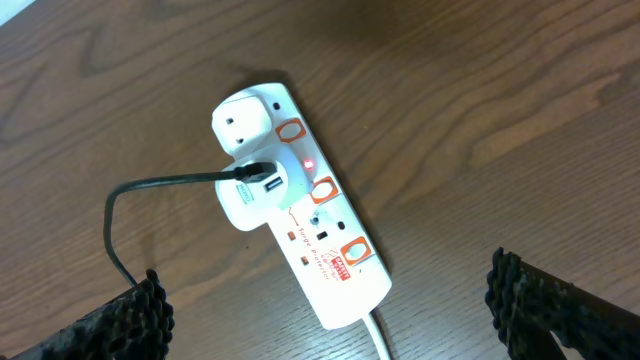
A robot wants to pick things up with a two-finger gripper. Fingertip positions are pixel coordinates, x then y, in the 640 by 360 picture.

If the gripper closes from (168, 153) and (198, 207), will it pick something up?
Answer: Yes

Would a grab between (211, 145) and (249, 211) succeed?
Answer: Yes

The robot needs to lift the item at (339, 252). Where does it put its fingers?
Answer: [[166, 151], [227, 265]]

